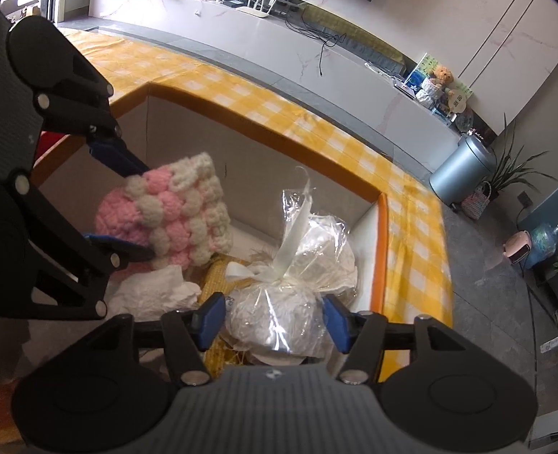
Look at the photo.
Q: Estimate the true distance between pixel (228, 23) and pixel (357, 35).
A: approximately 797 mm
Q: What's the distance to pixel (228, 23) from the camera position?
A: approximately 1298 mm
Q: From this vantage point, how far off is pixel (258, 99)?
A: approximately 429 mm
